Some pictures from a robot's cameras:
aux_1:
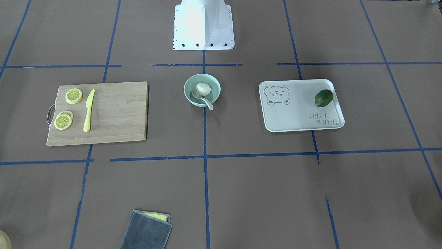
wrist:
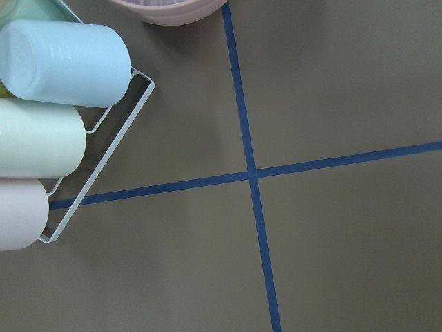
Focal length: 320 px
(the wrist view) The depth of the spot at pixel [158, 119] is 15.1 inches.
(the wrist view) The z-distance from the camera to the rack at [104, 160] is 15.1 inches.
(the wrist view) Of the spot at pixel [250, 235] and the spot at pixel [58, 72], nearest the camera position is the spot at pixel [58, 72].
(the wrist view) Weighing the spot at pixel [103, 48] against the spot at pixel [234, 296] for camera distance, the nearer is the spot at pixel [103, 48].
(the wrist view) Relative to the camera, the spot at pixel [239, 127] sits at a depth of 14.9 inches.
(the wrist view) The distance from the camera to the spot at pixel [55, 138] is 10.6 inches.
